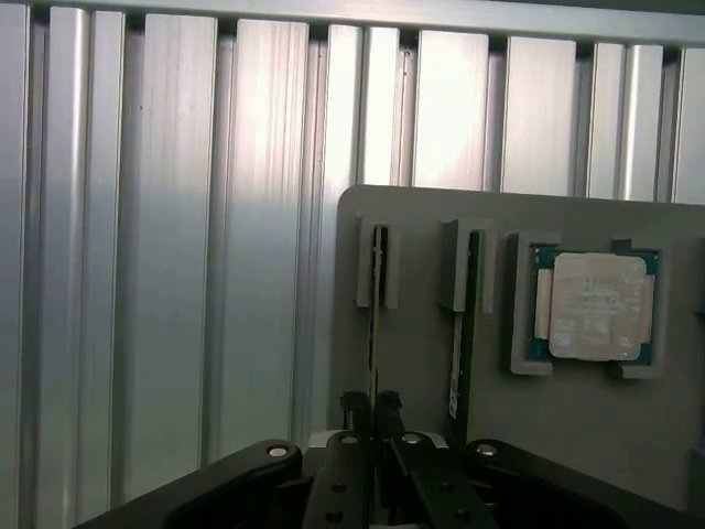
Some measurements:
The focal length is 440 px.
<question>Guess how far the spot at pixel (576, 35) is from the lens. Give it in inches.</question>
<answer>About 7.6 inches.</answer>
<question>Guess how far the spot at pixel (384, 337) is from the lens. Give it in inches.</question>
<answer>About 7.2 inches.</answer>
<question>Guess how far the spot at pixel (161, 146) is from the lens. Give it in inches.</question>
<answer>About 7.5 inches.</answer>
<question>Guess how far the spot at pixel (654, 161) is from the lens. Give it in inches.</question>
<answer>About 7.7 inches.</answer>
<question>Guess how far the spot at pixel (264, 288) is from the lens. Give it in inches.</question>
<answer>About 7.5 inches.</answer>
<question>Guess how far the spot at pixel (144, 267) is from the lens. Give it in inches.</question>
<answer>About 7.5 inches.</answer>
